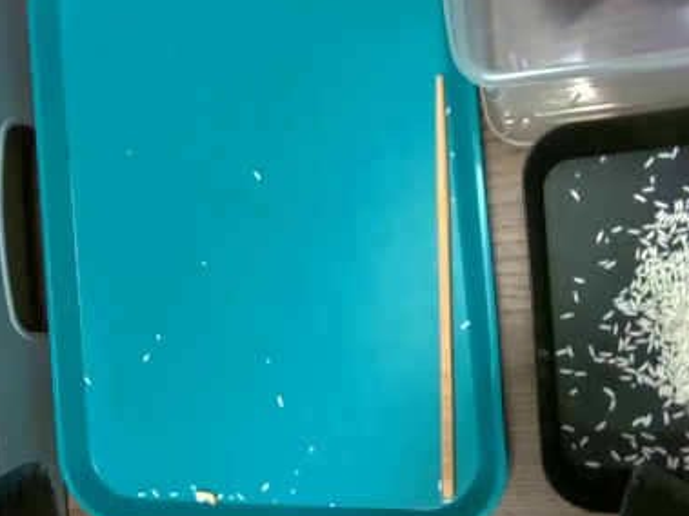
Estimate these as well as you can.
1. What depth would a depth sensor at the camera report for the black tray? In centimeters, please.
31.9 centimetres
